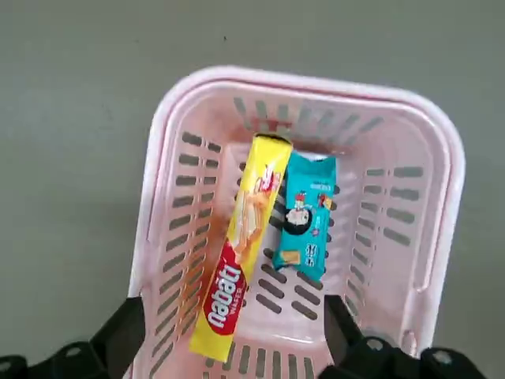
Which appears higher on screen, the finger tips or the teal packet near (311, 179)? the teal packet near (311, 179)
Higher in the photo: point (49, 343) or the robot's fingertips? the robot's fingertips
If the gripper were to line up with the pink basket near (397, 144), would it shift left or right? right
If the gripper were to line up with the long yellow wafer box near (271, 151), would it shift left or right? right
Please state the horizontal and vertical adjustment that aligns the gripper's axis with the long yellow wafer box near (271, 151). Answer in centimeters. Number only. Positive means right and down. [2, -7]
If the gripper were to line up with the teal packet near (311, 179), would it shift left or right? right
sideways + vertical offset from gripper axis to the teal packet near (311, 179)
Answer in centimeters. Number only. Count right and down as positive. [7, -5]
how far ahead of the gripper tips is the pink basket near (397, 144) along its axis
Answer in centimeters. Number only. 9
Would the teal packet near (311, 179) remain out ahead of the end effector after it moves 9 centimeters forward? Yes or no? yes
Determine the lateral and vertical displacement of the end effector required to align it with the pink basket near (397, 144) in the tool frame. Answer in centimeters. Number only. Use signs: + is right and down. [12, -8]
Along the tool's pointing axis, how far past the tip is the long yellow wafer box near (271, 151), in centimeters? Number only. 10
